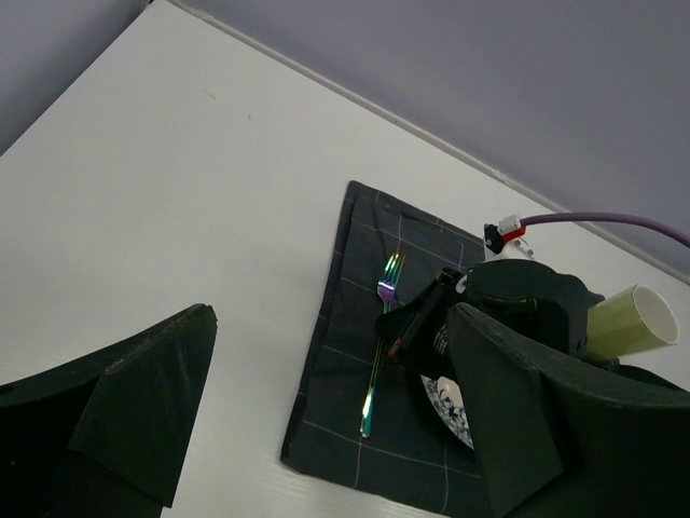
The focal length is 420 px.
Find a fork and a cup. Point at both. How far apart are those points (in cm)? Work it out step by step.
Fork: at (386, 286), depth ≈ 50.4 cm
Cup: at (633, 321), depth ≈ 52.8 cm
Gap in the image plane ≈ 31.8 cm
Depth gap = 52.8 − 50.4 = 2.4 cm
Distance = √(gap in the image plane² + depth gap²) = √(31.8² + 2.4²) = 31.9 cm
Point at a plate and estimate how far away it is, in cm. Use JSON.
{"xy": [444, 394], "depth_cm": 46.9}
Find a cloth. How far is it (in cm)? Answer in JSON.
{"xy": [413, 463], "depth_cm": 42.0}
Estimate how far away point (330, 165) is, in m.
0.570
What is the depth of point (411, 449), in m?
0.426
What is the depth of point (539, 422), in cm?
8.2
